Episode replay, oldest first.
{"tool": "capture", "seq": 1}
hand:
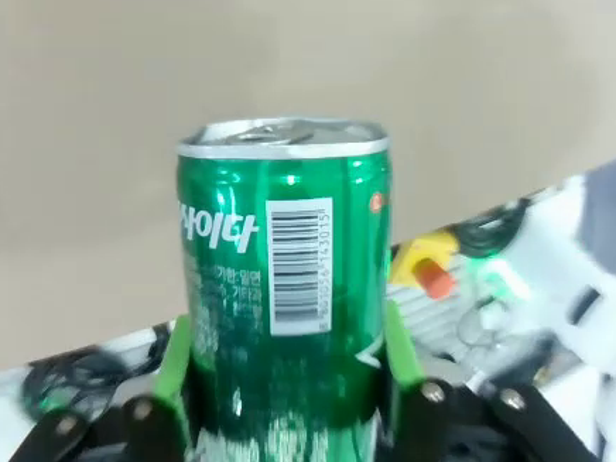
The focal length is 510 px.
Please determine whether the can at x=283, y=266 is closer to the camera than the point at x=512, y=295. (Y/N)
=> Y.
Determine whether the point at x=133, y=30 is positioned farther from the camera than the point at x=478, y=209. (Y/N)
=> N.
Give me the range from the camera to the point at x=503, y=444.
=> 9.8cm.
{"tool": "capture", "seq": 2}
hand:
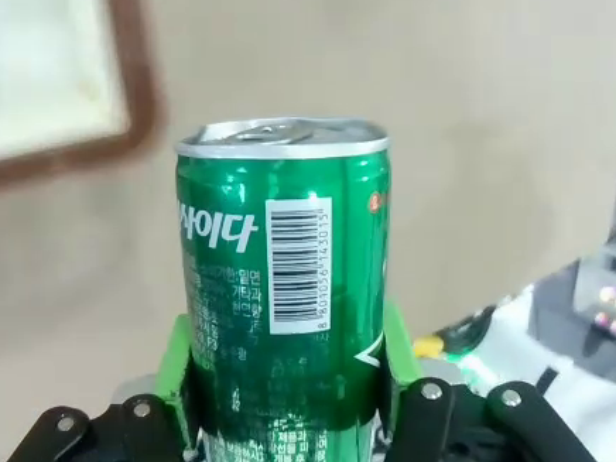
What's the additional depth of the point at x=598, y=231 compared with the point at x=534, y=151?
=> 16.7cm.
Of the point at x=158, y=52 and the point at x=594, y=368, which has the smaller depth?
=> The point at x=158, y=52.
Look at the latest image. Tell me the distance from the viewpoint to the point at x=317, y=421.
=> 11.7cm.
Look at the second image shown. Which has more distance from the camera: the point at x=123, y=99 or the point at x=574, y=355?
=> The point at x=574, y=355.
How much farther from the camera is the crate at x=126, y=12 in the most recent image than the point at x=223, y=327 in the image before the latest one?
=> 23.4cm.
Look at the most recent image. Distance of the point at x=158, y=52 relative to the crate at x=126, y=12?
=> 4.2cm.
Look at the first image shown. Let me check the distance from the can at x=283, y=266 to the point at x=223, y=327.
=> 2.0cm.
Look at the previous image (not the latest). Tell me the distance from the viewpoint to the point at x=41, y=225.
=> 33.4cm.
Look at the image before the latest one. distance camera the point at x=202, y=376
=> 12.0cm.
